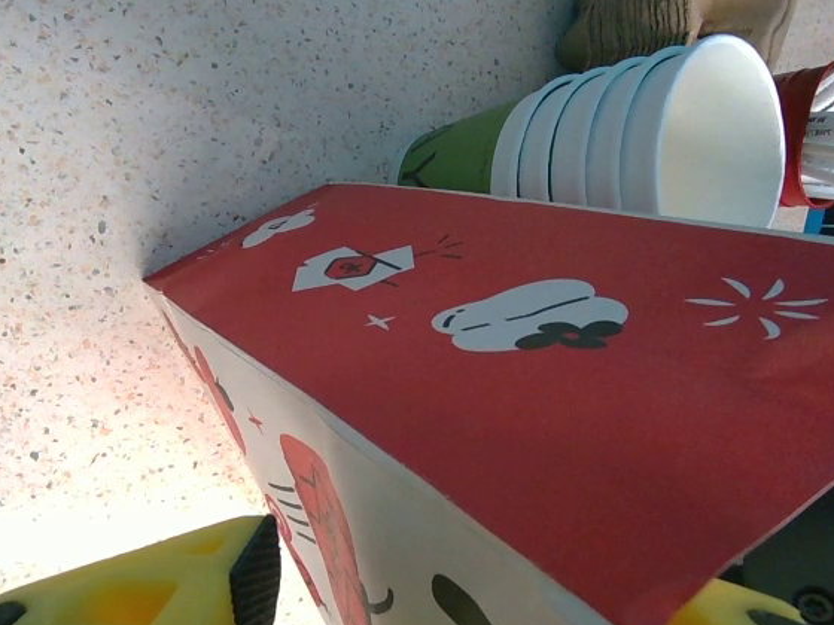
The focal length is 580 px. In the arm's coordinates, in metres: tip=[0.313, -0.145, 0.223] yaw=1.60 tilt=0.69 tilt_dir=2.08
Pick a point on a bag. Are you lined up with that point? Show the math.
Bag: pixel (569, 423)
Going straight down, the gripper lands at: (383, 545)
Offset right in the image ≈ 0.016 m
Offset up in the image ≈ 0.024 m
Image right, in the arm's axes = (cos(yaw), sin(yaw)) = (cos(1.60), sin(1.60)) = (-0.029, 1.000)
Image up, in the arm's axes = (-sin(yaw), cos(yaw)) = (-1.000, -0.029)
Move = offset right × image right + offset up × image up = 0.016 × (-0.029, 1.000) + 0.024 × (-1.000, -0.029) = (-0.024, 0.015) m
Target = tip + move = (0.313, -0.145) + (-0.024, 0.015) = (0.289, -0.130) m
Length of the move = √((-0.024)² + 0.015²) = 0.028 m
Lined up (within 0.02 m)? 0.028 ≥ 0.02, so no
